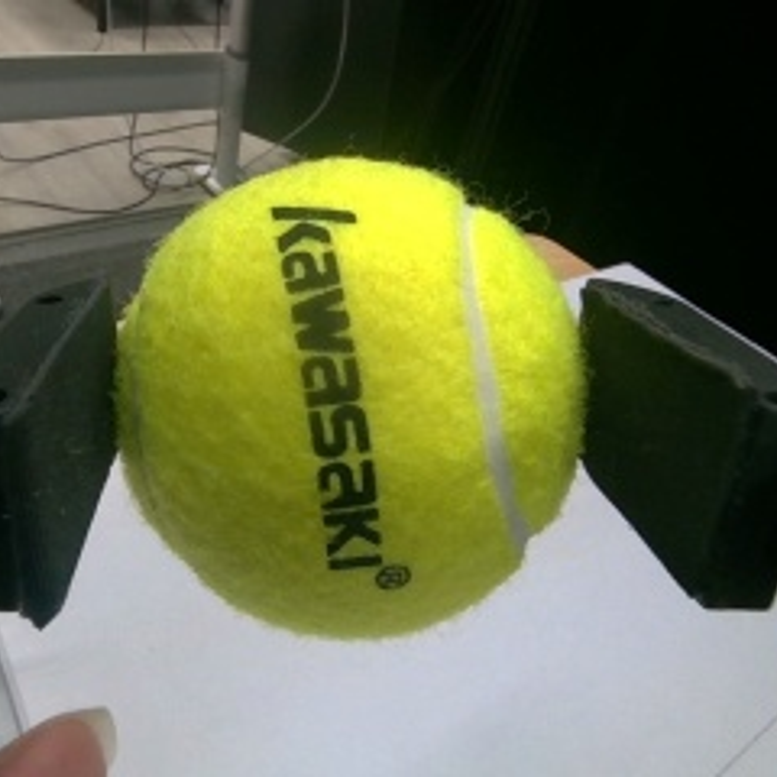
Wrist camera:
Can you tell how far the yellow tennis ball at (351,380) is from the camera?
2.7 in
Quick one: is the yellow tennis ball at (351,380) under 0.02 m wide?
nope
